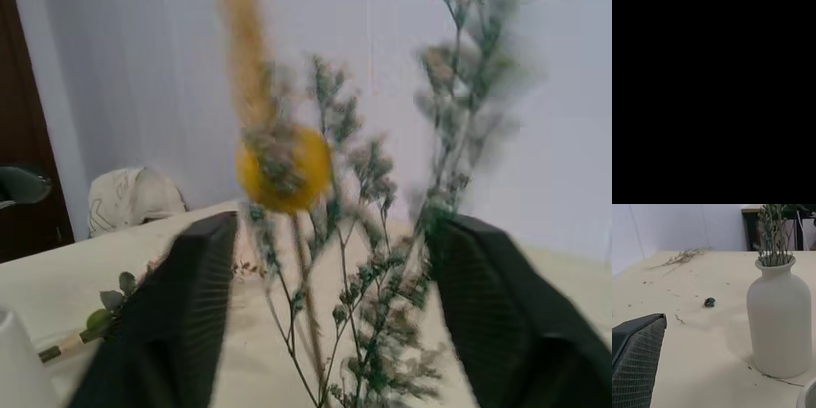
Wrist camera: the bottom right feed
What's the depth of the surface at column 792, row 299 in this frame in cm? 29.5cm
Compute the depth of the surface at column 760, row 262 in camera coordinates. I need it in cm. 31.3cm
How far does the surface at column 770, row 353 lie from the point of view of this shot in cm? 32.4cm
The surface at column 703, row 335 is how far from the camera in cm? 44.4cm
